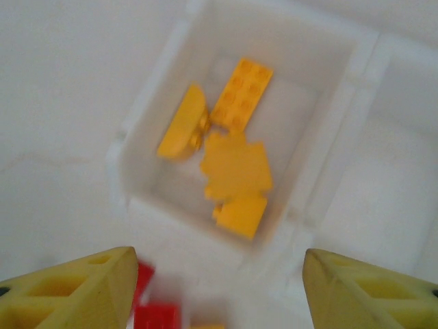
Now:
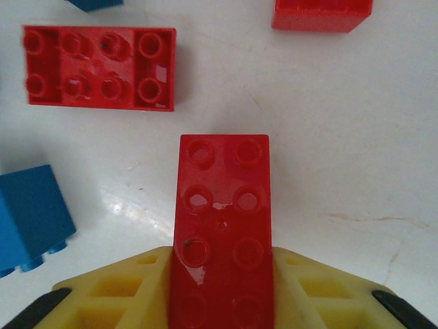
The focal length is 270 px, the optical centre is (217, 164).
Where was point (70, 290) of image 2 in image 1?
on the gripper
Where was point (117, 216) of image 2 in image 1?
out of view
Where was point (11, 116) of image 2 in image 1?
out of view
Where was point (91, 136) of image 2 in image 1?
out of view
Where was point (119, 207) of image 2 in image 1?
out of view
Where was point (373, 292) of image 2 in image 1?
on the gripper
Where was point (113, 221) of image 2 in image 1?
out of view
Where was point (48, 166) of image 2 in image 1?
out of view
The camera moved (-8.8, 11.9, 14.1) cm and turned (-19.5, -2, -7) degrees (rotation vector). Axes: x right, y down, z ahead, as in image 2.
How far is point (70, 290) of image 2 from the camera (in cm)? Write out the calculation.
Same point in image 1: it moves with the camera, so can't triangulate
Depth by eye ≈ 6.3 cm
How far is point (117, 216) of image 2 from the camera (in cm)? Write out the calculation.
Same point in image 1: out of view, so can't triangulate
Depth by eye ≈ 13.7 cm
